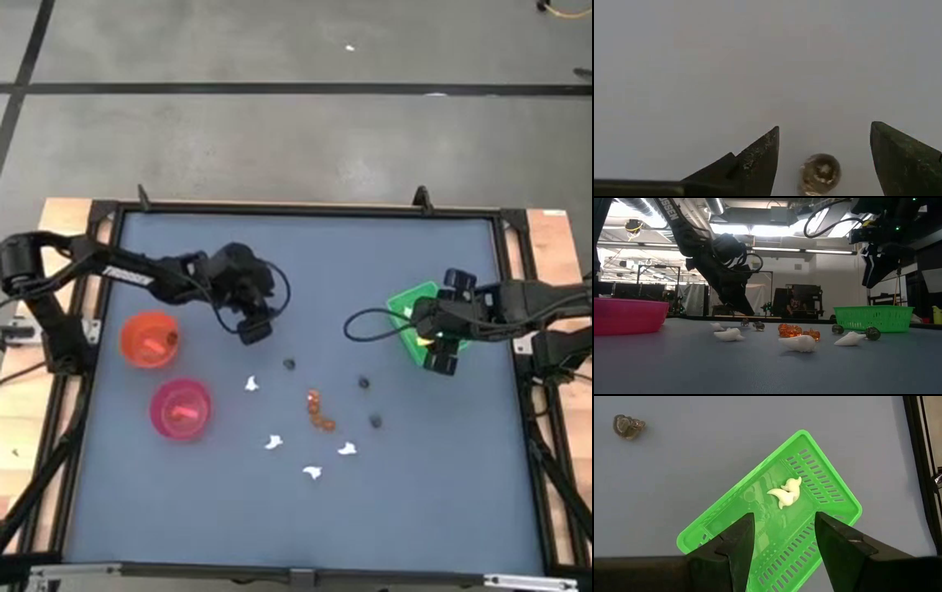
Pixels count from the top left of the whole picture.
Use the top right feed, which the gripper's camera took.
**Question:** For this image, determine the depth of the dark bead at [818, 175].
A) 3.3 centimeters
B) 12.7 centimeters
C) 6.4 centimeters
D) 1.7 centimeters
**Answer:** B) 12.7 centimeters

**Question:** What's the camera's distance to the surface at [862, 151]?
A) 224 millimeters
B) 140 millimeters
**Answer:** B) 140 millimeters

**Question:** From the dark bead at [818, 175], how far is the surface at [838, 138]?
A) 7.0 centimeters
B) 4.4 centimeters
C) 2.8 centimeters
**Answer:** C) 2.8 centimeters

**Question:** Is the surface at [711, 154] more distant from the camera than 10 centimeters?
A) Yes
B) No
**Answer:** A) Yes

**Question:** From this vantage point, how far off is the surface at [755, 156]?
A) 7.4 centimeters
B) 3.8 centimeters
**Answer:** A) 7.4 centimeters

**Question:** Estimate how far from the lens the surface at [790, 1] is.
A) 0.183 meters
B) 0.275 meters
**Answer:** A) 0.183 meters

